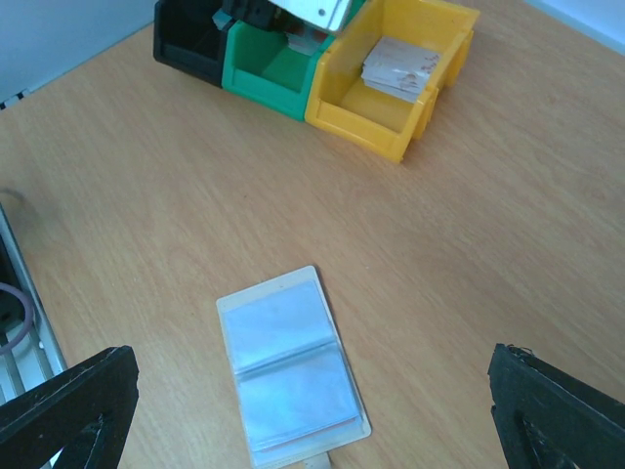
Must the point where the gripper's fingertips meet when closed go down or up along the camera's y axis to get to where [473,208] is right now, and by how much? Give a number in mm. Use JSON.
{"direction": "up", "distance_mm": 57}

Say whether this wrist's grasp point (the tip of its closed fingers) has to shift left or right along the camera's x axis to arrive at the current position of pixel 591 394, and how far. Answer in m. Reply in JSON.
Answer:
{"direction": "right", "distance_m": 0.048}

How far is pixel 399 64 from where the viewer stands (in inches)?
18.02

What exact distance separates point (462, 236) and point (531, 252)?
0.07 meters

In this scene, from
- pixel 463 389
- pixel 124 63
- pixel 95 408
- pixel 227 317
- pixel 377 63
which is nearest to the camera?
pixel 95 408

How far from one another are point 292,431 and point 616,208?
374 mm

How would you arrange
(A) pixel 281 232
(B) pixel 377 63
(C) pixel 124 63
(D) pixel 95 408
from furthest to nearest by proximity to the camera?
(C) pixel 124 63 → (B) pixel 377 63 → (A) pixel 281 232 → (D) pixel 95 408

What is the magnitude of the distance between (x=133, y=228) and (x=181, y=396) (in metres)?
0.19

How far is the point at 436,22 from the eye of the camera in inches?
16.86

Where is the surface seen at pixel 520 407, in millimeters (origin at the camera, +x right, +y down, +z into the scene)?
(45, 37, 80)

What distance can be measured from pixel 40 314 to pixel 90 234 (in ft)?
0.32

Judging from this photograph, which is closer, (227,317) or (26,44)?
(227,317)

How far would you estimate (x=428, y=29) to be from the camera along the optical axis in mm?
441

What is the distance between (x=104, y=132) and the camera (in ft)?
1.65

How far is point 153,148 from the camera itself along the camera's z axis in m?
0.48

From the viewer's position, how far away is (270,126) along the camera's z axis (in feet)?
1.54

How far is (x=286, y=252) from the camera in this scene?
0.40 metres

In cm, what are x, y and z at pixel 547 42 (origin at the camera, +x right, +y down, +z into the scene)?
(29.6, -23.6, 47.3)

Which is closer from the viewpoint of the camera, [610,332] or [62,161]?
[610,332]

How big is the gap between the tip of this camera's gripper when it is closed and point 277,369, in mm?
270

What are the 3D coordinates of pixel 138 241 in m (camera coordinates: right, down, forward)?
(-0.191, 0.011, 0.426)

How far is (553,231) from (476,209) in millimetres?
74

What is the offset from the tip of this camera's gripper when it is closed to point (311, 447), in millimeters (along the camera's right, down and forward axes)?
(0, 146, 223)

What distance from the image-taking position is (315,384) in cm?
33.8

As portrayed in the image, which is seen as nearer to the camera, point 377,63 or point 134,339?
point 134,339

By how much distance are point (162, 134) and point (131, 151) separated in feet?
0.15

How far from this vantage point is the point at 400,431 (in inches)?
12.49
